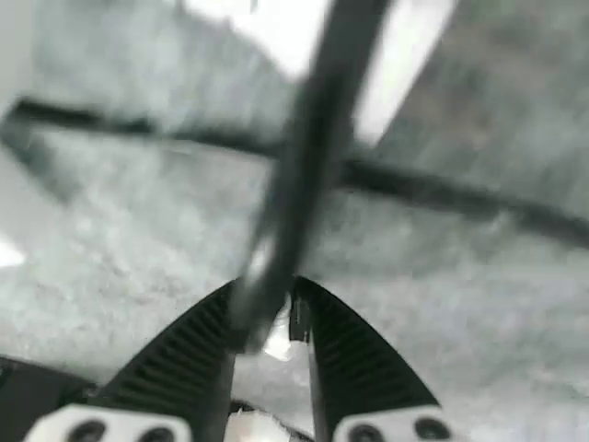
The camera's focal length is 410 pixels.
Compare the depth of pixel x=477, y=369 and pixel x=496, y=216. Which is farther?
pixel x=477, y=369
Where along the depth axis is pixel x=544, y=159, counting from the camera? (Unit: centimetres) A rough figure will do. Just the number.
8
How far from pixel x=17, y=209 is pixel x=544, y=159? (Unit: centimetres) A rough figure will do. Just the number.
12
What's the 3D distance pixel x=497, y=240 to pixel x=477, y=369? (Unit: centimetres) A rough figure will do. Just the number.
8
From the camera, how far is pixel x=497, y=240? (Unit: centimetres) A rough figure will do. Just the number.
10
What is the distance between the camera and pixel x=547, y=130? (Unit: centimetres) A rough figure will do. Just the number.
7
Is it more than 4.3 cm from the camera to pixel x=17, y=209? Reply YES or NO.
YES
